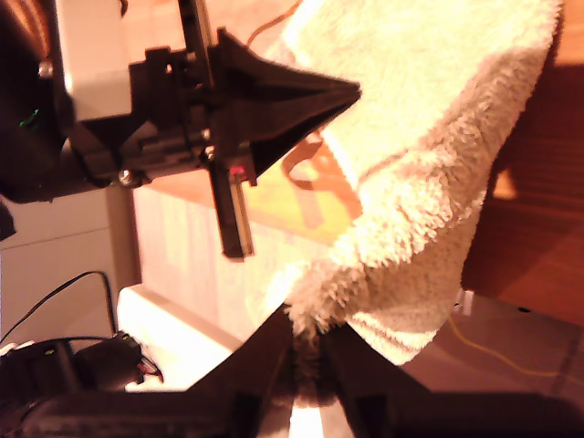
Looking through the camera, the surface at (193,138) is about 21.6 centimetres away.
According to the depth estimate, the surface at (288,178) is 31.3 centimetres from the camera.
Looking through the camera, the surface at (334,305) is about 10.6 centimetres away.
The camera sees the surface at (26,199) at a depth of 22.9 centimetres.
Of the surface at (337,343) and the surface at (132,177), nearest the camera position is the surface at (337,343).
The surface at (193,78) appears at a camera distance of 22.4 centimetres.
